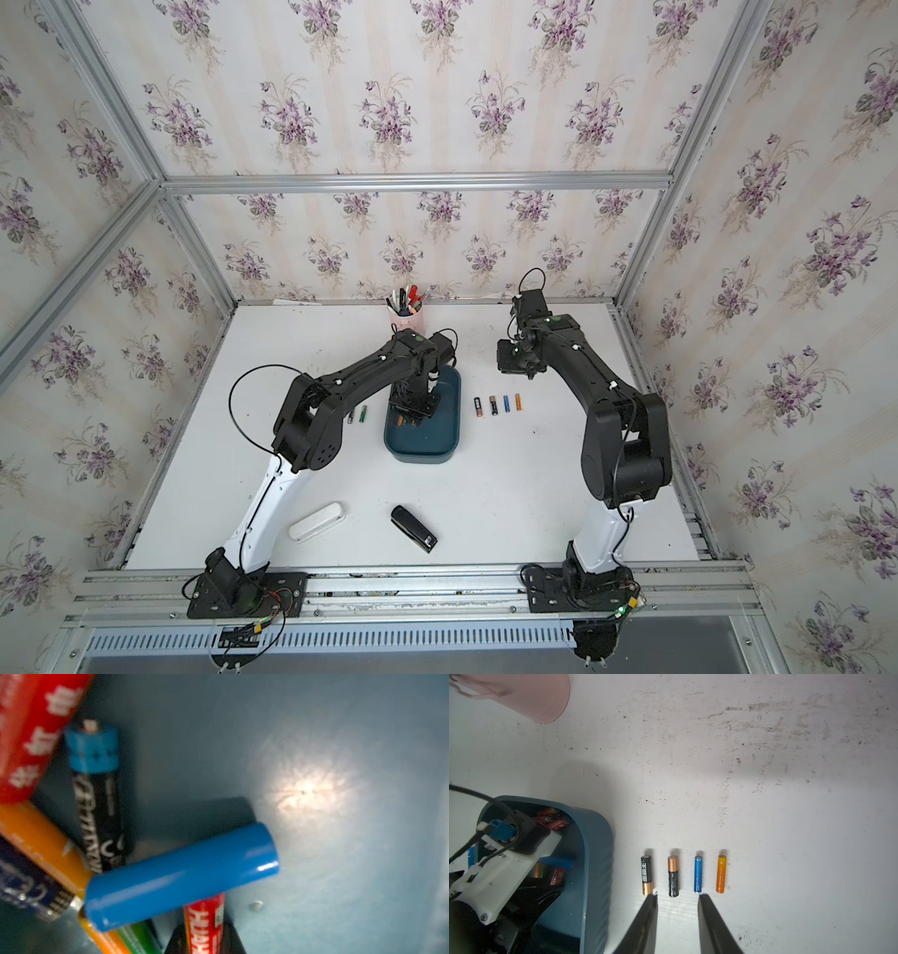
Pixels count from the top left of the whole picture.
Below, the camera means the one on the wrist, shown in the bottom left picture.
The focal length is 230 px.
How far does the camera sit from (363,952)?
0.103 m

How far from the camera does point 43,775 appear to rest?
5.7 cm

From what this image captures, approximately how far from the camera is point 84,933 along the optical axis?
9.4 centimetres

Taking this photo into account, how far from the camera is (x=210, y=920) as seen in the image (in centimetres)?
7.4

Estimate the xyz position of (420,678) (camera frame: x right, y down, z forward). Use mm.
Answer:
(41, -27, 50)

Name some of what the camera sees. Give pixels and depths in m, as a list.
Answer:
- blue battery [182,877]: 0.056 m
- slim red battery [204,953]: 0.085 m
- orange battery [28,834]: 0.057 m

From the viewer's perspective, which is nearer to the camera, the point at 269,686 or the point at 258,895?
the point at 269,686

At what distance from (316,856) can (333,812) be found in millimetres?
16

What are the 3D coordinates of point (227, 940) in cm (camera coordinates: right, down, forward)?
(0.1, 4.3, 8.4)

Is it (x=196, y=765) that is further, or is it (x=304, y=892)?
(x=304, y=892)

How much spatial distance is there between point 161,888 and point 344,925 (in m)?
0.076

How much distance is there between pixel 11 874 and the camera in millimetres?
58

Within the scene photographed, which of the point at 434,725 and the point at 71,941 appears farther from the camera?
the point at 71,941

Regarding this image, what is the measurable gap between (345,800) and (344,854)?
1.8cm

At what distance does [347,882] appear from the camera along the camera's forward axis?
8.0 centimetres

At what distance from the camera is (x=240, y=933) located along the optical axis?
9.4 cm

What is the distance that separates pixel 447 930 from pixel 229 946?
0.081 m

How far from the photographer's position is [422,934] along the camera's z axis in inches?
3.79
